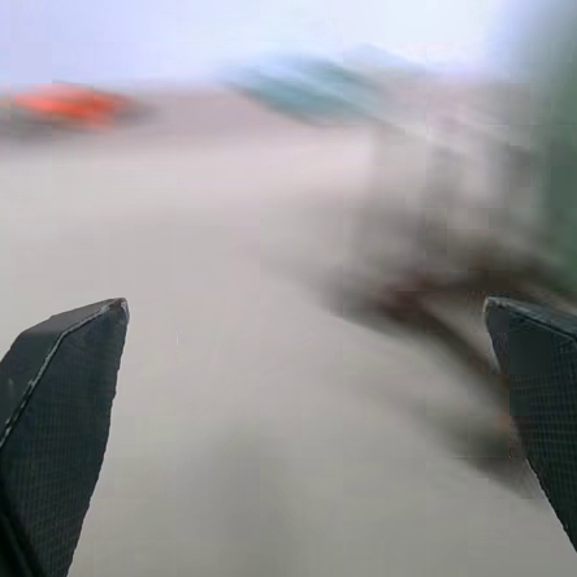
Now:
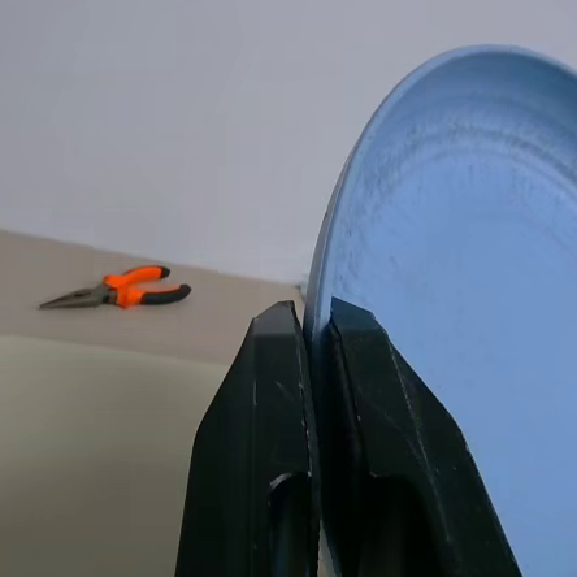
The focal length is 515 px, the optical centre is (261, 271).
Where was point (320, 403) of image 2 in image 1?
on the gripper
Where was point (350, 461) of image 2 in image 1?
on the gripper
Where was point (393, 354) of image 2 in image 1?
on the gripper
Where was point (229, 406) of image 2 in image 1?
on the gripper
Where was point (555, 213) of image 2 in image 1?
out of view
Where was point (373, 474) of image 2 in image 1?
on the gripper
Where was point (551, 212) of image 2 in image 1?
out of view
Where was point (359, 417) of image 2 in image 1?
on the gripper
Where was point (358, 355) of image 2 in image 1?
on the gripper
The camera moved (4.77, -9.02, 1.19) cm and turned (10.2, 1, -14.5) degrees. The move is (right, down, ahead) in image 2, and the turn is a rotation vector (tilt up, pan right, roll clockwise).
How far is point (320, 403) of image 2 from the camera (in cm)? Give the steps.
Same point in image 1: it moves with the camera, so can't triangulate
Depth: about 8.0 cm
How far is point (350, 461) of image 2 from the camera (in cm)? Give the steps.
Same point in image 1: it moves with the camera, so can't triangulate
Depth: about 6.5 cm
